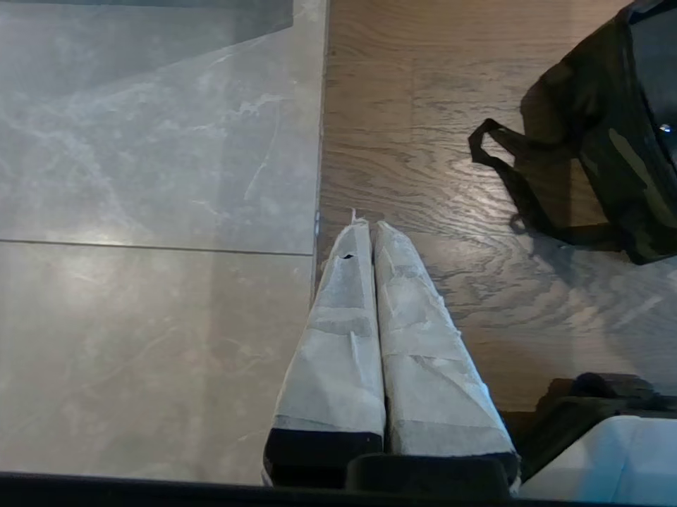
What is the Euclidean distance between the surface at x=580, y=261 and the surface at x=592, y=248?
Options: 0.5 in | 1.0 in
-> 1.0 in
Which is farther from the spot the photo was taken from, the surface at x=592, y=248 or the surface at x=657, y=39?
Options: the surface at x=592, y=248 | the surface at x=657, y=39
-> the surface at x=592, y=248
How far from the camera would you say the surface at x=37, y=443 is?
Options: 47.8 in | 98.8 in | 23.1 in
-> 23.1 in
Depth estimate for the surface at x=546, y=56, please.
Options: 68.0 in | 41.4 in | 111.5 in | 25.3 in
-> 25.3 in
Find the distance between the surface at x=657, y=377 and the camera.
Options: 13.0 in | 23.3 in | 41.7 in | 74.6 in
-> 23.3 in
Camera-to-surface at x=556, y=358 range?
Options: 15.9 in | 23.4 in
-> 23.4 in
